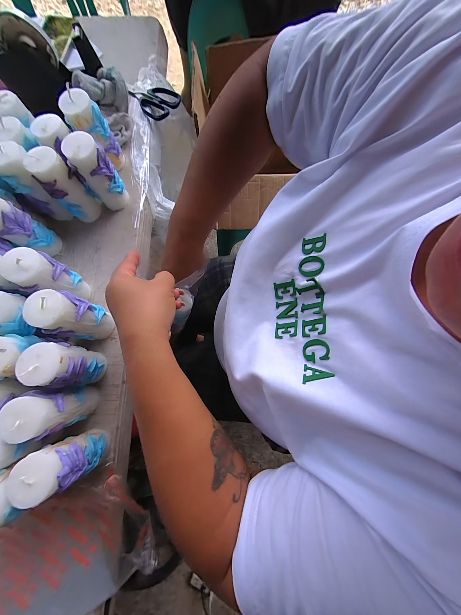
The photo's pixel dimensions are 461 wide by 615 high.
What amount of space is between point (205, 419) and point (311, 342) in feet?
0.41

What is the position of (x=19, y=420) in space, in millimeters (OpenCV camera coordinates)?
(-225, 120, 226)

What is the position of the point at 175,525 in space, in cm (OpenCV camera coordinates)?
(-4.7, 18.4, 17.9)

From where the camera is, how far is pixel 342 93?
0.576 feet

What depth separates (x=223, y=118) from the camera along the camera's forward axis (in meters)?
0.25

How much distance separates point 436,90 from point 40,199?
49.0 cm

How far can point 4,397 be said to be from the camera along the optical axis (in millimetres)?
253

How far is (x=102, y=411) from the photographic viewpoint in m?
0.33

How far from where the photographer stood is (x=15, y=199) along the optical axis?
0.35 metres

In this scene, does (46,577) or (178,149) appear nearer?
(46,577)

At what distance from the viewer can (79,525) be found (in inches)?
11.48

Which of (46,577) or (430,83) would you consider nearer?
(430,83)

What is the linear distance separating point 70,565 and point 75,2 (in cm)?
148.4

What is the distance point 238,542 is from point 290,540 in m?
0.05

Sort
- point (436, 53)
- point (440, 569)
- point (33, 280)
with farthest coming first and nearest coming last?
1. point (33, 280)
2. point (436, 53)
3. point (440, 569)

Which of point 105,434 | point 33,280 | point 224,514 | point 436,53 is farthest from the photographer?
point 105,434

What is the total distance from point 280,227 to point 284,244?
0.02 metres

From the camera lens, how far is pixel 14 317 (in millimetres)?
260

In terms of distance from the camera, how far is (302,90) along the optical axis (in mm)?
197

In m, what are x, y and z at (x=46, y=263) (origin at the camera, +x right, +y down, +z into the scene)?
(-0.236, -0.056, 0.271)

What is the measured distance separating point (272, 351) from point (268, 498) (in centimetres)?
12.3

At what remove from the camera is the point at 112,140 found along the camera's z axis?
37.2 cm
